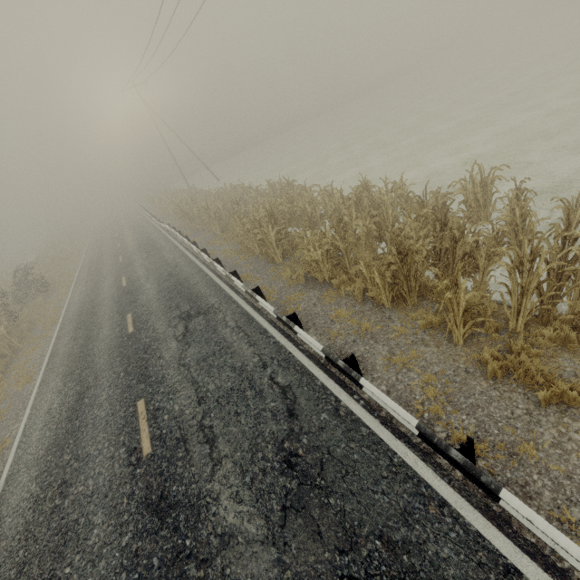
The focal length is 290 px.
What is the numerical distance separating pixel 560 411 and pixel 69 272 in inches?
1215

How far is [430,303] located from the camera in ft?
21.8

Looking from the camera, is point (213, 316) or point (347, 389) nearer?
point (347, 389)

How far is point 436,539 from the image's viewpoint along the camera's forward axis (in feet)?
11.1

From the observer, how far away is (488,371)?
4.70 metres

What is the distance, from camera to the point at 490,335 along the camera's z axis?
17.5 ft

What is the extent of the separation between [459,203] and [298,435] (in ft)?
25.7

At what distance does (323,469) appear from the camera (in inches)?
174

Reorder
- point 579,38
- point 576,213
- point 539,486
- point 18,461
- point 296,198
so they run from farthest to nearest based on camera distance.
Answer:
point 579,38 > point 296,198 > point 18,461 > point 576,213 > point 539,486

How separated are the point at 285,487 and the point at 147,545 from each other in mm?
2315

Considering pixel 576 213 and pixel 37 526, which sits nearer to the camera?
pixel 37 526

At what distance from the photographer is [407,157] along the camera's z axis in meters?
17.7

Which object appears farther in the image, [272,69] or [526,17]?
[272,69]

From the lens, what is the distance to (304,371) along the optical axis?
618 cm

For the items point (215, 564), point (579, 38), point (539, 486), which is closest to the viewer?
point (539, 486)

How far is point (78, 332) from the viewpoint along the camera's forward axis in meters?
12.7

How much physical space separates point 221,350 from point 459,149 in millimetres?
15858

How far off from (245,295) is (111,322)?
6.29 m

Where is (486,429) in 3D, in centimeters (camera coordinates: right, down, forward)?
(286, 203, 423)

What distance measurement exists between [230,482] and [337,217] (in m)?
8.35
